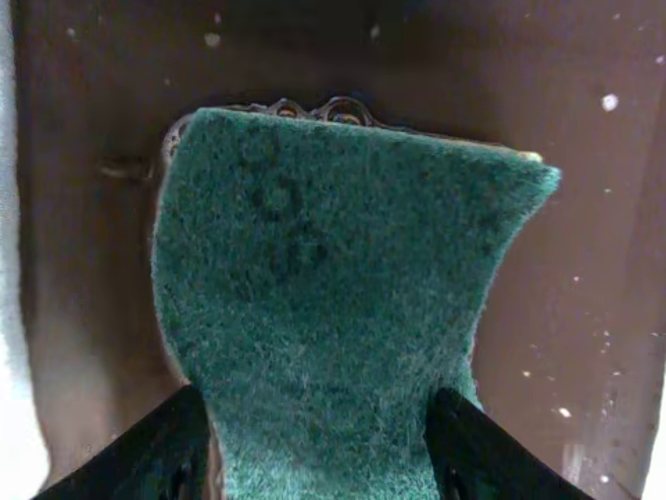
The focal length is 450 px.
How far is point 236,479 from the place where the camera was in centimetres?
8.9

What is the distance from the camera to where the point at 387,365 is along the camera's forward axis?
0.275 feet

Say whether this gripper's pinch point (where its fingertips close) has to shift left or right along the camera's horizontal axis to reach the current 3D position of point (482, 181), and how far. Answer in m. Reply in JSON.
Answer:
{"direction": "right", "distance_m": 0.029}

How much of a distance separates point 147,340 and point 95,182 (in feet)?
0.12

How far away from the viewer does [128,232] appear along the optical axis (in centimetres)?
9.3

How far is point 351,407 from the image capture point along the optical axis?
0.09 meters

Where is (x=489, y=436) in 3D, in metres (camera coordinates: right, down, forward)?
(0.025, 0.029, 0.071)

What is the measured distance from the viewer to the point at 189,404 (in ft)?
0.27

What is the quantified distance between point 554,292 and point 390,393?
2.00 inches

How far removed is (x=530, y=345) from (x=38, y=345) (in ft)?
0.37

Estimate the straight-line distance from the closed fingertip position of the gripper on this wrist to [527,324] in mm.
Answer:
55

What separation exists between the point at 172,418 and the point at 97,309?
3.4 centimetres

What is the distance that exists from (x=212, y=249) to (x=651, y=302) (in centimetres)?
10.6

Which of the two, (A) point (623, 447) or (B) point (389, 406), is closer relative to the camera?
(B) point (389, 406)

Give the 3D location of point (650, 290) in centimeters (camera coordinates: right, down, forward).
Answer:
(7.8, 1.0, 11.2)

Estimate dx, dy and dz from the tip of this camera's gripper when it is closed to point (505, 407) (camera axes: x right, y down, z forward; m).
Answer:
(0.047, 0.005, 0.018)

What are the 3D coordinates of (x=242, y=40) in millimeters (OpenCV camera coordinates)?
(-18, -42, 89)

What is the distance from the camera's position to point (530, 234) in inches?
4.14

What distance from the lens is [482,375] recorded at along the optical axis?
0.11 m

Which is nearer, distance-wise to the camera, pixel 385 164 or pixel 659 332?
pixel 385 164

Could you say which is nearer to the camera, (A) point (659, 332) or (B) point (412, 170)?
(B) point (412, 170)

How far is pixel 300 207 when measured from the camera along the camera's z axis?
75 millimetres

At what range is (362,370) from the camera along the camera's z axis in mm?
84
